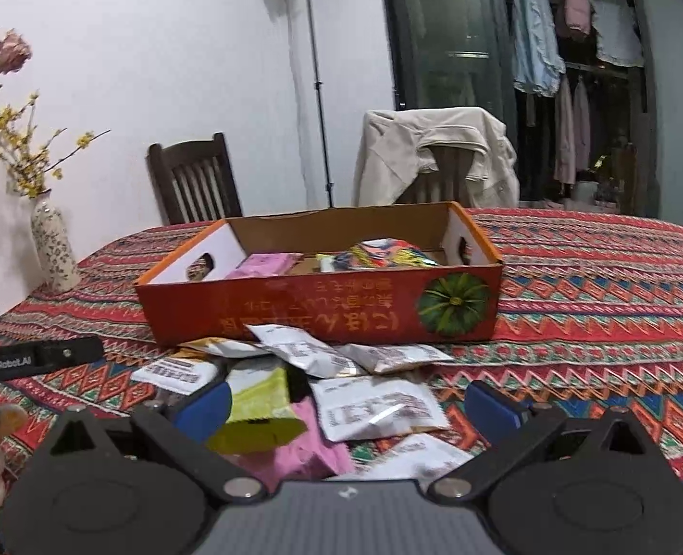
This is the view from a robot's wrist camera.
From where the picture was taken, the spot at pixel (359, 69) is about 1.69 m away.
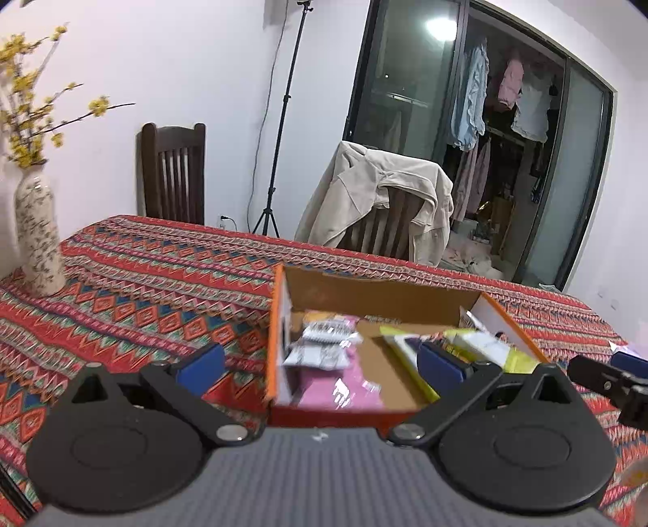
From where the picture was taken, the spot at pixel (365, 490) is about 0.04 m away.
